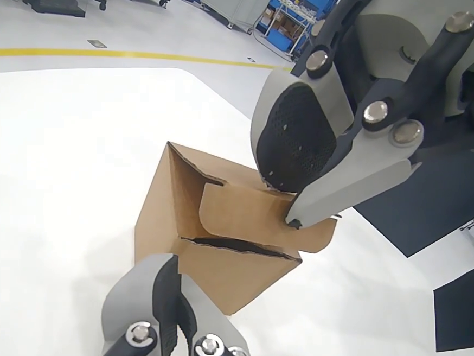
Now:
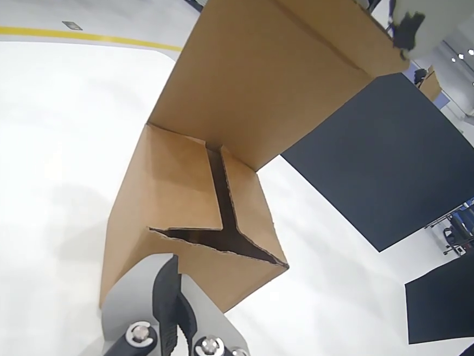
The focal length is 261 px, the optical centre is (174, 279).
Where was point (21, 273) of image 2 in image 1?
[56, 279]
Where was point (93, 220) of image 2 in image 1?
[118, 231]
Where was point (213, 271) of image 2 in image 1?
[227, 277]
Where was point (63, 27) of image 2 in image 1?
[88, 46]
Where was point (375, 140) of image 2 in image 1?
hidden
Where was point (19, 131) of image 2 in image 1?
[52, 151]
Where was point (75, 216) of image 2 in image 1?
[102, 228]
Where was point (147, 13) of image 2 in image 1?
[168, 27]
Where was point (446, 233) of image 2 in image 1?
out of view
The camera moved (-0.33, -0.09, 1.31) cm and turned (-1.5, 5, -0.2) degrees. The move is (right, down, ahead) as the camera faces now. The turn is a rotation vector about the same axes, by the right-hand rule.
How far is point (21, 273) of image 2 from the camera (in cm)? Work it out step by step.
Match in image 1: (56, 279)
Lens distortion: small
Corrected for the turn = (56, 279) rotated by (1.5, -5, 0.2) degrees = (27, 272)
Disparity in x = 27 − 21 = 6 px, too small to triangulate
Depth by eye ≈ 15.3 cm
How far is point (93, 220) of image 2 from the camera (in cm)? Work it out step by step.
Match in image 1: (118, 231)
Lens distortion: small
Corrected for the turn = (118, 231) rotated by (1.5, -5, 0.2) degrees = (93, 222)
Disparity in y = 222 − 220 = 2 px, too small to triangulate
Depth by eye ≈ 19.7 cm
